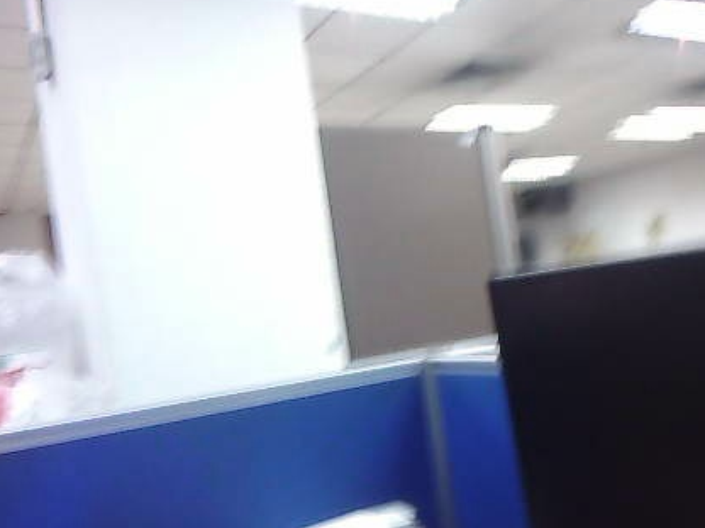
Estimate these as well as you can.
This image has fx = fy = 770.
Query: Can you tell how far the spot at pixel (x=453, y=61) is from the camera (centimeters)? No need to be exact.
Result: 418 centimeters.
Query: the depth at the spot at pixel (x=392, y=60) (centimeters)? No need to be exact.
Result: 408 centimeters.
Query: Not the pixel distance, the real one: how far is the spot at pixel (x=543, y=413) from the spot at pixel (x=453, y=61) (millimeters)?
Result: 3797 millimeters.
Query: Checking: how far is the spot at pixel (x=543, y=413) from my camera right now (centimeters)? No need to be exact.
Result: 60 centimeters.
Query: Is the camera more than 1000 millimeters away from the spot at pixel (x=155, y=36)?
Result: Yes.
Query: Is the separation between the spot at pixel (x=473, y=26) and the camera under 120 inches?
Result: No.
